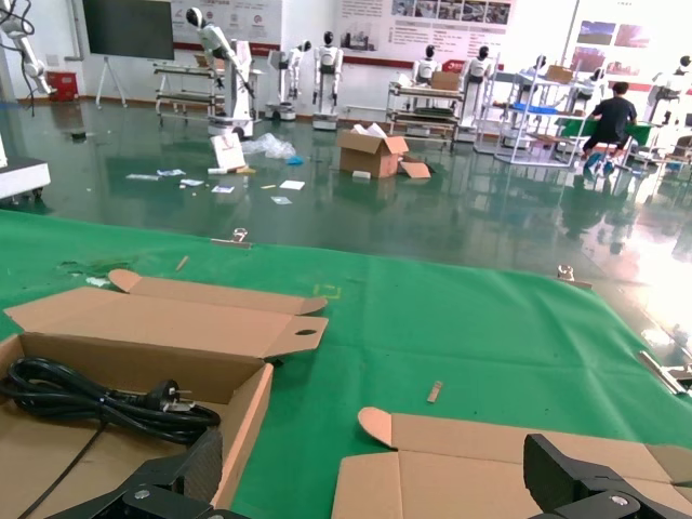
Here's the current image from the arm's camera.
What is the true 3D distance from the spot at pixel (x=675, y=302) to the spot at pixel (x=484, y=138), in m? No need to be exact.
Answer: Approximately 3.49 meters.
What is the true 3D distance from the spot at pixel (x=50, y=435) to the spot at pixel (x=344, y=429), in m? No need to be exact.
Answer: Approximately 0.25 meters.
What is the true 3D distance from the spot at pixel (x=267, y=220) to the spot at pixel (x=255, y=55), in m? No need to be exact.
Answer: Approximately 3.54 meters.
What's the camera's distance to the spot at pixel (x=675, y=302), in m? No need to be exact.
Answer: Approximately 2.33 meters.
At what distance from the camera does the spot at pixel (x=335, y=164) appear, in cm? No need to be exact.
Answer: Approximately 447 centimeters.
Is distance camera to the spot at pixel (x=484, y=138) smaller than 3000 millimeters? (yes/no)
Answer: No.
